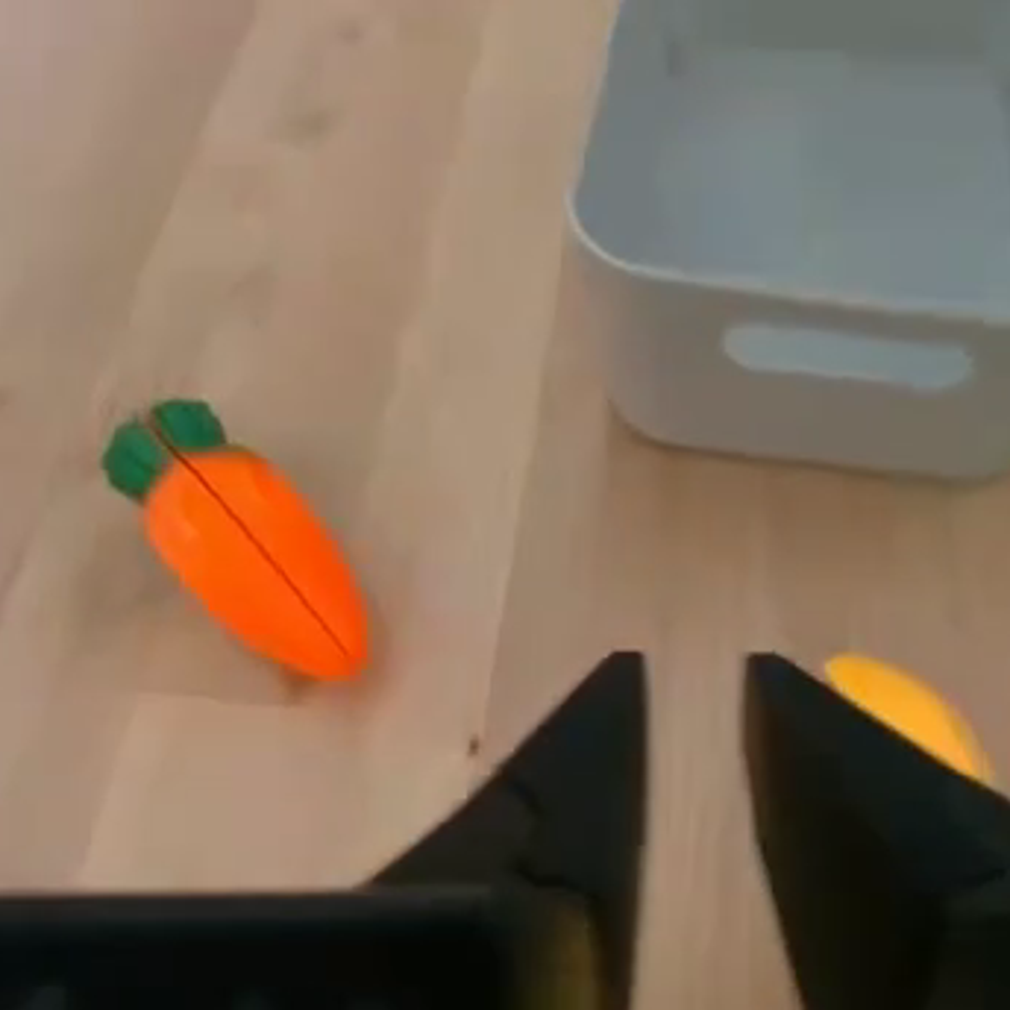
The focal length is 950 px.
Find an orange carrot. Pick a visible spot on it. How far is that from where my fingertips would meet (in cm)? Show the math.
Where the fingertips would meet: at (704, 704), depth ≈ 11.0 cm
Orange carrot: at (242, 550), depth ≈ 23.6 cm
Ahead = object depth - fingertip depth = 23.6 - 11.0 = 12.6 cm
Right of the fingertips ≈ -10.3 cm
Down from the fingertips ≈ -1.6 cm
Distance = √(ahead² + right² + down²) = √(12.6² + (-10.3)² + (-1.6)²) = 16.4 cm
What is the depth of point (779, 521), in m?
0.276
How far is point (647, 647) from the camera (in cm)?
26.1
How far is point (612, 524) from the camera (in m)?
0.278
